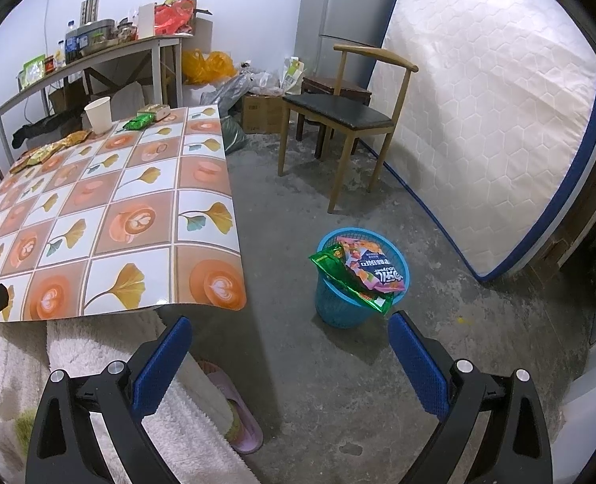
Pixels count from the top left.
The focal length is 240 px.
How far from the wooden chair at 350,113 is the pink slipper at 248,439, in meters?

1.104 meters

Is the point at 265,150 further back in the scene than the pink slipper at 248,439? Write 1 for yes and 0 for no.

1

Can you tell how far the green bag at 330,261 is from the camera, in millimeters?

570 millimeters

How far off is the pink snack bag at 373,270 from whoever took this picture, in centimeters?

53.2 centimeters

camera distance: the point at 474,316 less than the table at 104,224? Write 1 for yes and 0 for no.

0

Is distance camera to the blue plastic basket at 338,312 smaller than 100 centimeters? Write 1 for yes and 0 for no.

1

